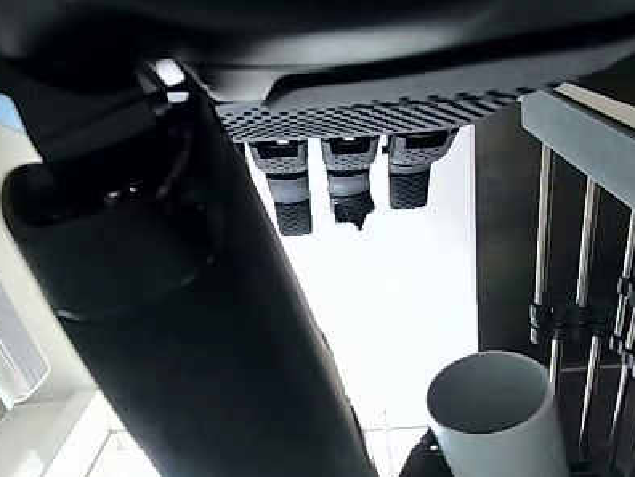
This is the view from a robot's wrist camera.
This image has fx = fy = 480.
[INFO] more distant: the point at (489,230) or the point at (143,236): point at (489,230)
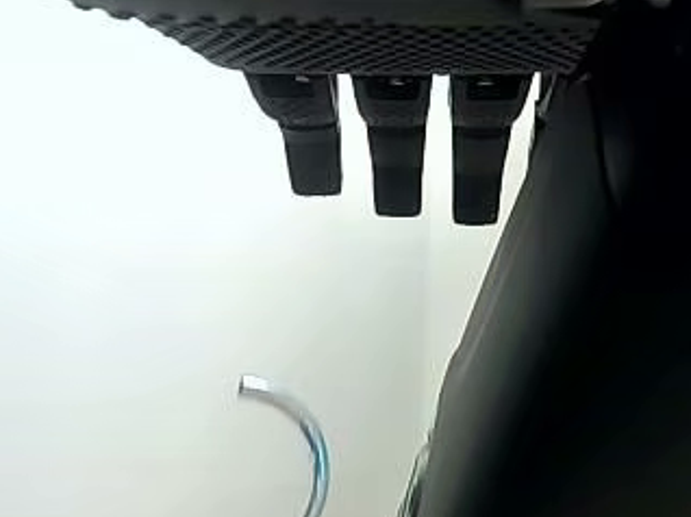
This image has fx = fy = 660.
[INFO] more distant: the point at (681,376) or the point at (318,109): point at (318,109)
